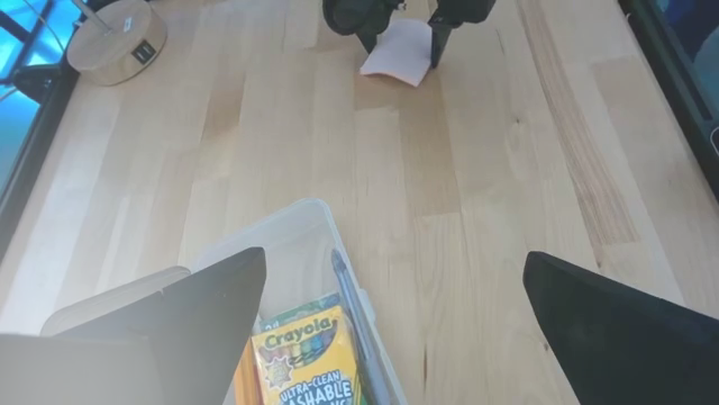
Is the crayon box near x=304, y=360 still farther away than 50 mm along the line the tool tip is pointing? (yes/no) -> Yes
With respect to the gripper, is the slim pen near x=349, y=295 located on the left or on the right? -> Left
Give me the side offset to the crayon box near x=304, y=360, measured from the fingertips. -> 53 mm left
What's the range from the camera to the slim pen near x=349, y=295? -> About 303 mm
